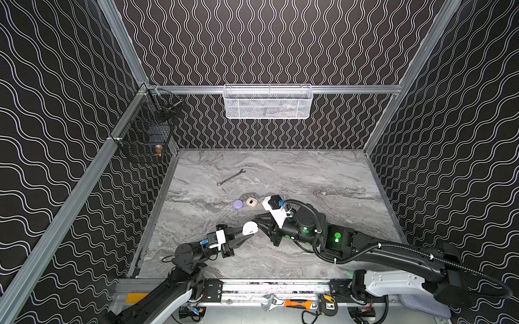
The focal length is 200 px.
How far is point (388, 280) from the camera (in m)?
0.574
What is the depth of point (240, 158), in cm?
119.1
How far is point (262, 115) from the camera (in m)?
0.921
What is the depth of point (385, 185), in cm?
108.9
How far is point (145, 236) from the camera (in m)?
0.946
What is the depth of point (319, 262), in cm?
82.9
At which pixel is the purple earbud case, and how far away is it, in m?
(238, 203), 0.980 m
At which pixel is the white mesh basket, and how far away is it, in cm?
(272, 101), 103.6 cm
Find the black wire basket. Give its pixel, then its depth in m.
(148, 133), 0.927 m
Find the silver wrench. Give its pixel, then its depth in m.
(218, 184), 1.069 m
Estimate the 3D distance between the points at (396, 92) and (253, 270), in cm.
102.7
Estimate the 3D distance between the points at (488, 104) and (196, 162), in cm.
119.4
